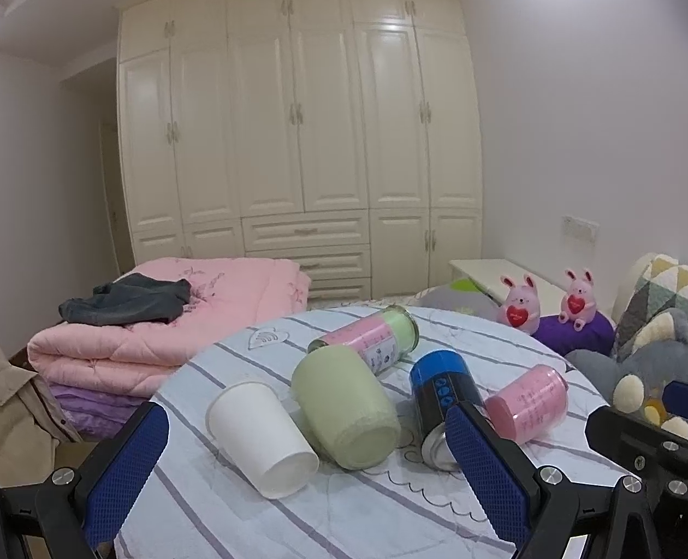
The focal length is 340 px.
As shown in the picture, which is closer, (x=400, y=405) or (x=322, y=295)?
(x=400, y=405)

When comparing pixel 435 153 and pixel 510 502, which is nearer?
pixel 510 502

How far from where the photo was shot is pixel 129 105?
1678 mm

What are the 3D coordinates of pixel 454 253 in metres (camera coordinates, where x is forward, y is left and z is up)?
(2.179, -0.744, 0.181)

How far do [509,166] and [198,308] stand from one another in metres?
1.765

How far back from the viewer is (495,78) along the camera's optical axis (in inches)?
63.53

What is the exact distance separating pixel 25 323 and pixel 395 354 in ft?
9.523

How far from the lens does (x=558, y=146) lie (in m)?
1.252

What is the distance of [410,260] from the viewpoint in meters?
2.166

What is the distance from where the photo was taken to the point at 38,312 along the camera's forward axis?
1.918m

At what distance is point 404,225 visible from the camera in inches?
82.63

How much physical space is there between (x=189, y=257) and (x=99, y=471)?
7.178ft

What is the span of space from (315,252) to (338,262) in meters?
0.156

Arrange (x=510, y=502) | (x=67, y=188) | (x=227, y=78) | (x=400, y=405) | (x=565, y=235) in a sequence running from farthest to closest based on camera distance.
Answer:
(x=67, y=188)
(x=227, y=78)
(x=565, y=235)
(x=400, y=405)
(x=510, y=502)

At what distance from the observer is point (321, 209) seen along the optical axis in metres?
2.029

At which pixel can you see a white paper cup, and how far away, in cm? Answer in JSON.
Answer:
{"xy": [260, 442], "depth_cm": 21.9}

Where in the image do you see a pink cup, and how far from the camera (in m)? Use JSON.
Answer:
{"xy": [528, 402], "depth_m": 0.246}

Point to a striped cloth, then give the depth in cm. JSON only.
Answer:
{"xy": [312, 549], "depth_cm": 17.3}

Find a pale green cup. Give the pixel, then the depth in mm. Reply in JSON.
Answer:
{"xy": [345, 412], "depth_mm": 249}

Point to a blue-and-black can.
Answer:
(443, 407)

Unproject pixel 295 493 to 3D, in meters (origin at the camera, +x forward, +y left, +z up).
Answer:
(0.223, 0.035, -0.167)

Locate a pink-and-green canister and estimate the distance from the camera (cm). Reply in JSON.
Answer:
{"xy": [369, 339], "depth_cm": 37.0}

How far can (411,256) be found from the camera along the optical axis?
2.162 m
